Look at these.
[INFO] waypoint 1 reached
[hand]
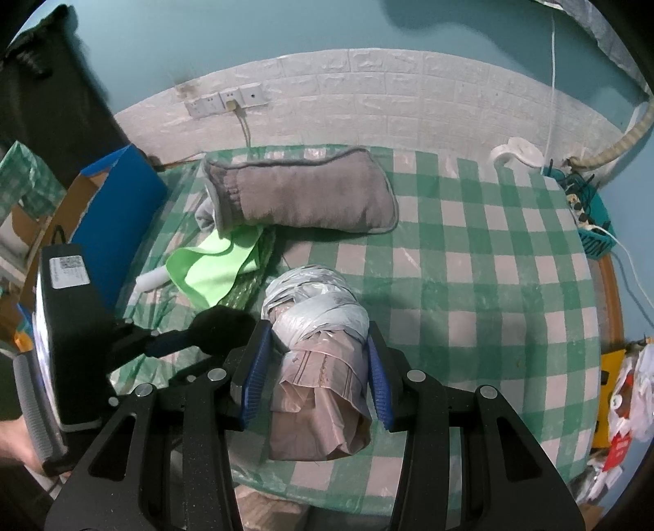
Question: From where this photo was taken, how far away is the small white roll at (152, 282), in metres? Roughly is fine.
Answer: I'd estimate 0.26 metres.

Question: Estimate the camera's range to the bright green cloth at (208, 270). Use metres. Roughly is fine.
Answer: The camera is 0.26 metres from the bright green cloth at (208, 270).

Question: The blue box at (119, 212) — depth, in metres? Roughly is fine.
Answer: Maybe 0.28 metres.

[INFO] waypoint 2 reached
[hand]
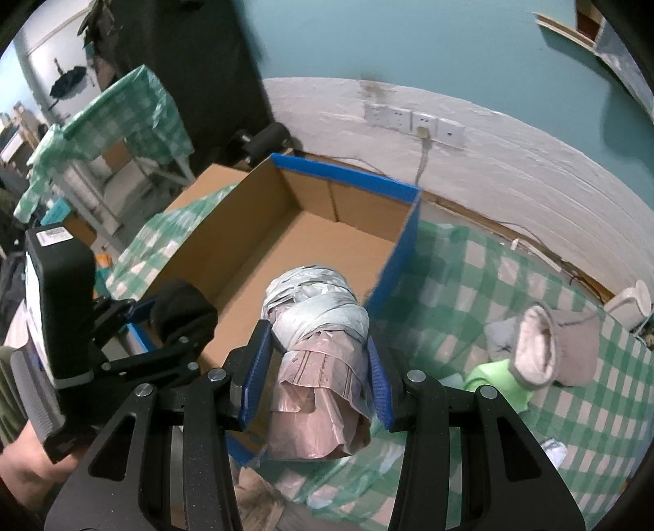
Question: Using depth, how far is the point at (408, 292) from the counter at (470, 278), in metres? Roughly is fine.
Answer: approx 0.09 metres

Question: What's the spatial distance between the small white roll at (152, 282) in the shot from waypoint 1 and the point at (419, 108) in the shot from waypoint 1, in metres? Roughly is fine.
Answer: It comes to 0.77 metres.

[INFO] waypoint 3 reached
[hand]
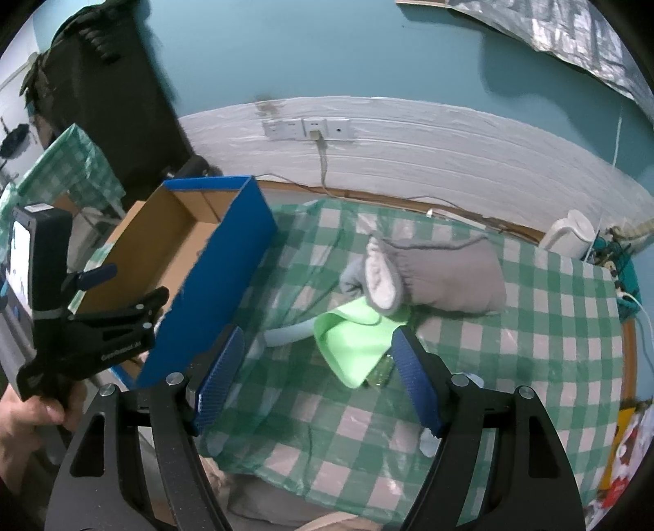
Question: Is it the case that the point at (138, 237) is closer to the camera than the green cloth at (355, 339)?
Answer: No.

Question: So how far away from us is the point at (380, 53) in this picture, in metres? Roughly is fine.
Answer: Looks like 0.48 metres.

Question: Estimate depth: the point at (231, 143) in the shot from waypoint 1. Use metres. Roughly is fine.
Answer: Estimated at 0.89 metres.

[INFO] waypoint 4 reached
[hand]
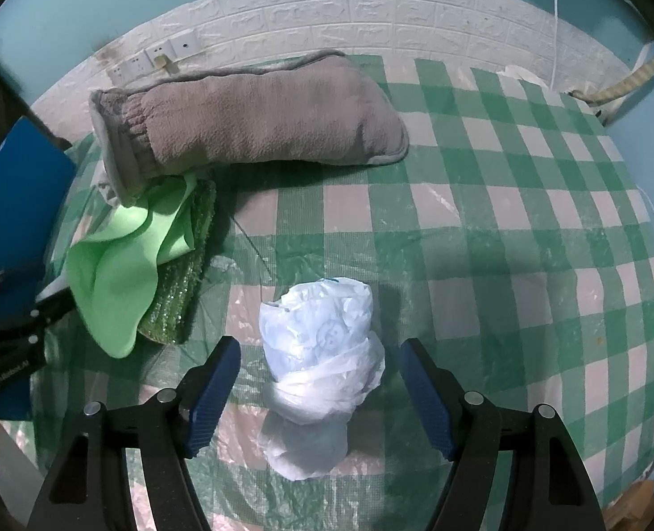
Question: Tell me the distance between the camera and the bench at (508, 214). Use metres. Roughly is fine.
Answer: Approximately 0.16 metres.

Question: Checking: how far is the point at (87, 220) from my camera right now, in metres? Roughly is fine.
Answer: Somewhere near 0.17 metres.

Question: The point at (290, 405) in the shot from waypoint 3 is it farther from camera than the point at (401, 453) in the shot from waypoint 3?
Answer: Yes.

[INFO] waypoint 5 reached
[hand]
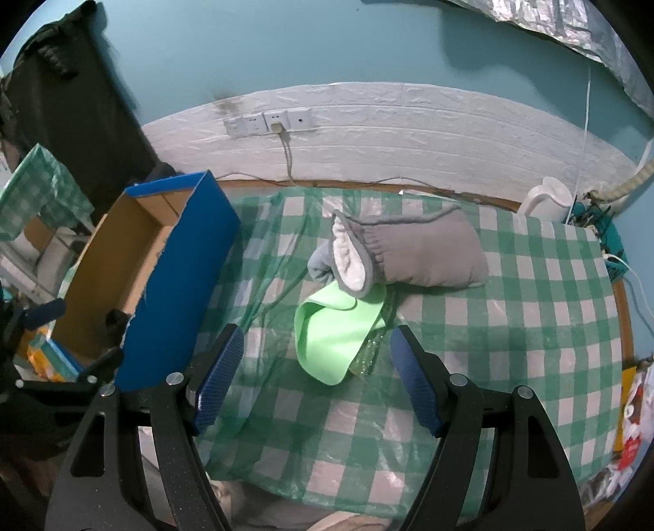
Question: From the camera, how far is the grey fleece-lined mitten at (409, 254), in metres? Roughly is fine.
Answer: I'd say 0.23 metres.

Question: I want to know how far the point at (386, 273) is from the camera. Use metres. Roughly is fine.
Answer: Maybe 0.23 metres.

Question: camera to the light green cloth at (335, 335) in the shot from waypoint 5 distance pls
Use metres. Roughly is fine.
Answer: 0.26 metres or so.

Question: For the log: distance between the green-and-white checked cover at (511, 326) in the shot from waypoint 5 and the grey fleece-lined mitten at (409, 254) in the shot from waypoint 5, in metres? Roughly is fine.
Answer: Roughly 0.18 metres.

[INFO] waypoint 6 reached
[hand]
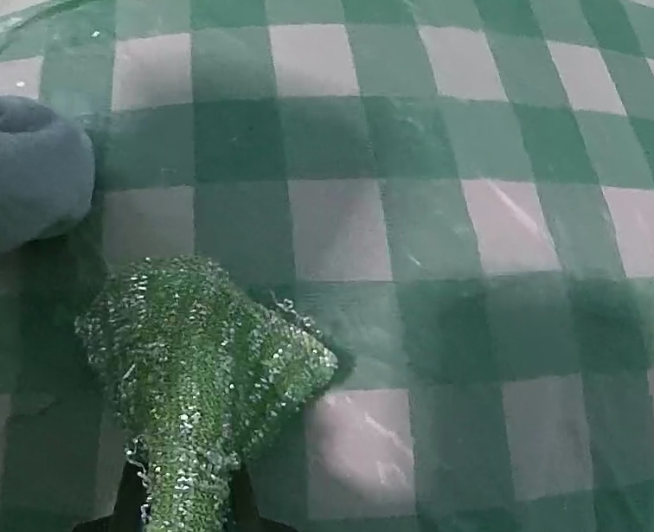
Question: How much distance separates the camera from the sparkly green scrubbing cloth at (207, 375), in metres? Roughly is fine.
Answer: Around 0.10 metres.

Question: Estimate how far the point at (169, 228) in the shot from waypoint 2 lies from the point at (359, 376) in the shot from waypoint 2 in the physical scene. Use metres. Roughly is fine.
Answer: ~0.51 metres

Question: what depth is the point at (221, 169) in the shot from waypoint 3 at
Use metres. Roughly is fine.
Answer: About 1.14 metres from the camera.

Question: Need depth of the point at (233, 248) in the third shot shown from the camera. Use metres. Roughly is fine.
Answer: 0.31 metres or so.

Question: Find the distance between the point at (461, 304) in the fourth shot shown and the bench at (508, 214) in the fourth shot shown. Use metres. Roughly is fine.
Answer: The distance is about 0.08 metres.

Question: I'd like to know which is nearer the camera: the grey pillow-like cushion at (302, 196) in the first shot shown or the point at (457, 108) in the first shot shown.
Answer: Pretty sure it's the grey pillow-like cushion at (302, 196) in the first shot shown.

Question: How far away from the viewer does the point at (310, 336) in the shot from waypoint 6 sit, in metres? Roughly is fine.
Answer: Around 0.15 metres.

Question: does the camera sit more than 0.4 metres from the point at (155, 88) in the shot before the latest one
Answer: Yes.

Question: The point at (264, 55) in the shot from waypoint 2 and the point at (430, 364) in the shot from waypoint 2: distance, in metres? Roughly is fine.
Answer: ~1.13 metres

